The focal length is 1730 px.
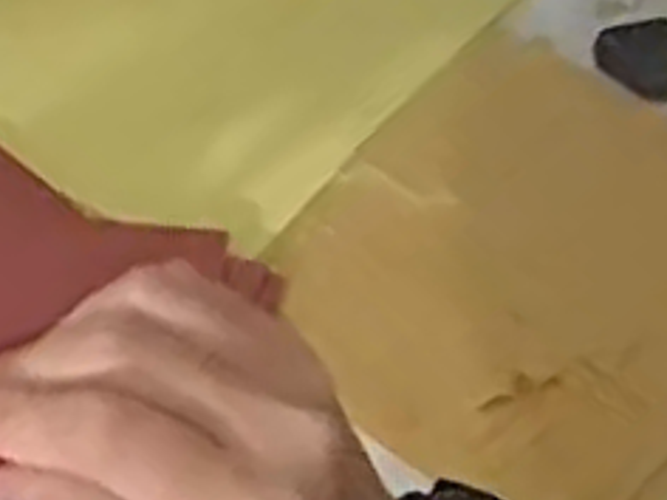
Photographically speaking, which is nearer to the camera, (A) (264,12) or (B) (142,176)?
(B) (142,176)

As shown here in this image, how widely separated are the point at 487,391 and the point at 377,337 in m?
0.044

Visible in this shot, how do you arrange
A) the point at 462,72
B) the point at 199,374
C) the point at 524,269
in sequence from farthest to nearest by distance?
the point at 462,72 > the point at 524,269 > the point at 199,374

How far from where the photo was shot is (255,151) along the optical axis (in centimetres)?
64.9

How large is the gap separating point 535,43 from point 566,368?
0.185 metres

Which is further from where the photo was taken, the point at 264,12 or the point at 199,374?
the point at 264,12

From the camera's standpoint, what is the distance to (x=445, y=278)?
0.596m

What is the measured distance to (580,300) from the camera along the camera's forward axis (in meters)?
0.576

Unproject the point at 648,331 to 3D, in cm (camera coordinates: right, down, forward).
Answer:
(10.3, 2.7, 56.3)

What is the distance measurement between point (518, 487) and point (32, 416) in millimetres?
207

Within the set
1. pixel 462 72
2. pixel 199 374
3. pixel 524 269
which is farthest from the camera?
pixel 462 72

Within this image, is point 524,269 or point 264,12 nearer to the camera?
point 524,269

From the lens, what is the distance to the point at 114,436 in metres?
0.344

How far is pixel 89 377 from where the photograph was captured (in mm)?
352

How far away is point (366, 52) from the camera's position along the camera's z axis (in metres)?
0.693

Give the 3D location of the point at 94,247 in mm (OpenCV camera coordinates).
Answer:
(-82, -1, 602)

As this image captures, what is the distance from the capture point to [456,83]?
0.670 m

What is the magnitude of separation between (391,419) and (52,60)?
0.235 meters

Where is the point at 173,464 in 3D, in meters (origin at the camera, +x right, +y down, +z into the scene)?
(-0.031, 0.042, 0.344)

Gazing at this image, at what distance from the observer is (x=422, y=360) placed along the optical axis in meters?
0.558

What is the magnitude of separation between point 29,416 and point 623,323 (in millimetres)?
270

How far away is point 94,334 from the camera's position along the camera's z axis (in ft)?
1.177
